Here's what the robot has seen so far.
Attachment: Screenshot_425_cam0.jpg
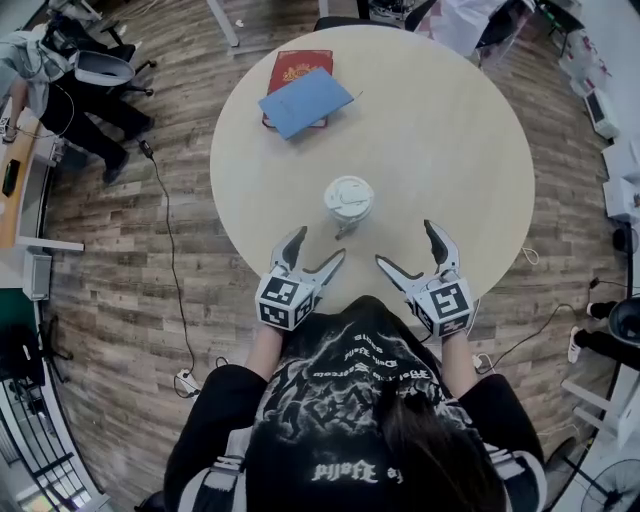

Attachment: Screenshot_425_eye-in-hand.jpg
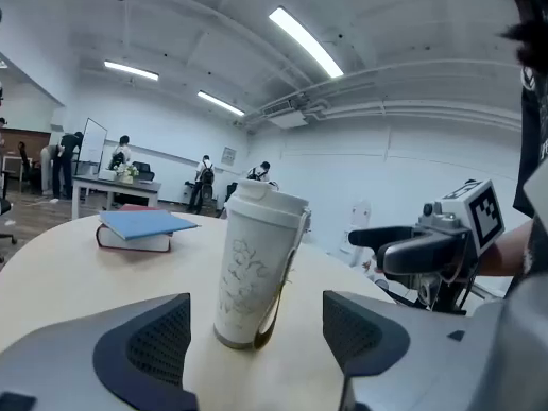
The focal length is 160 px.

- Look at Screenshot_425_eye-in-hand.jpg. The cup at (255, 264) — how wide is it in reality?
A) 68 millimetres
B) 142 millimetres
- A)
